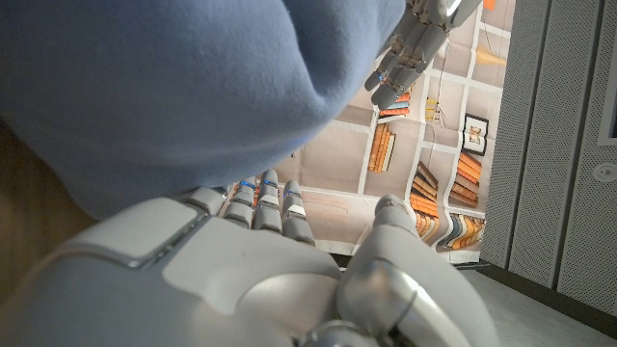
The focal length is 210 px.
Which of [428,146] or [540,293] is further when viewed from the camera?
[540,293]

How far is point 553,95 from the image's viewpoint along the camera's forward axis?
1.130 metres

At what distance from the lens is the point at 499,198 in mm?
1317

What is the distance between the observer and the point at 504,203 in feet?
4.256

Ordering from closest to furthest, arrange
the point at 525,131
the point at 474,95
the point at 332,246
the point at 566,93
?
the point at 332,246
the point at 474,95
the point at 566,93
the point at 525,131

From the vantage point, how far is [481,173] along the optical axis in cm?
71.4

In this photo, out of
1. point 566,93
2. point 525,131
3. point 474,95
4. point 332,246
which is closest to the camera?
point 332,246

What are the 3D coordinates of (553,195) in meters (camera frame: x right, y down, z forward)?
(1.247, 0.069, 1.101)

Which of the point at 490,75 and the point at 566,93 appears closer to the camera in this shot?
the point at 490,75

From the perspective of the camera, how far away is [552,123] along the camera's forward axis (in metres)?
1.123

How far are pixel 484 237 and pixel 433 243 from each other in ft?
3.426

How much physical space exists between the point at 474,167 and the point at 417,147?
0.226 m

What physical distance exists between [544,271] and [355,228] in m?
1.263

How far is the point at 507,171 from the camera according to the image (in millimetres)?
1284

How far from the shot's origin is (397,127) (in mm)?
629

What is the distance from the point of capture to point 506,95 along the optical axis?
1.300 metres

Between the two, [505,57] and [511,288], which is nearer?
[505,57]

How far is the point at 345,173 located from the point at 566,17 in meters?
1.542

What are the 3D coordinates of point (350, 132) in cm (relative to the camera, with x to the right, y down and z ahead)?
(11.1, -12.6, 60.6)

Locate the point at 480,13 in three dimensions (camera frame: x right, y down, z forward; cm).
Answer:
(51.8, -47.1, 65.4)

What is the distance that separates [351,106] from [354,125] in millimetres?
49

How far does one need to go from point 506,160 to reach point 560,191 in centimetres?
27.6

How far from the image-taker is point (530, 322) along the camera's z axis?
92.1cm
